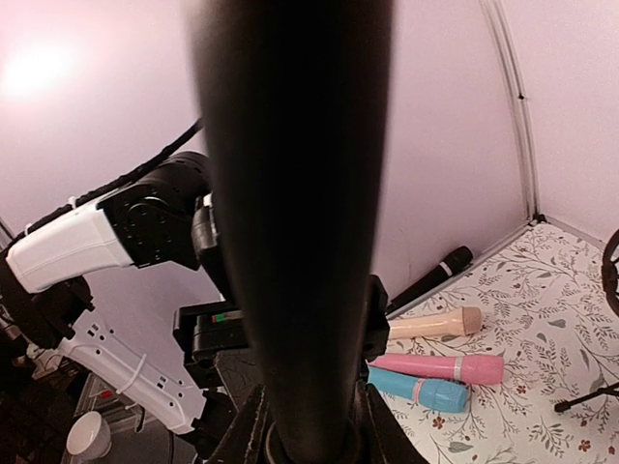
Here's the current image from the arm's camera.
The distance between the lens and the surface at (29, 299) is 0.25 m.
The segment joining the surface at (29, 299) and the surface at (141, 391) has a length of 0.17 m.
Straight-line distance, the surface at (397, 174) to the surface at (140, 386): 0.52 m.
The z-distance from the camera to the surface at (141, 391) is 0.32 m.
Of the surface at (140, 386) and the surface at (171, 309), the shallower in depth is the surface at (140, 386).
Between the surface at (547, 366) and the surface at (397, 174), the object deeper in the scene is the surface at (397, 174).
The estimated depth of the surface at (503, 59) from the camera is 0.53 m.
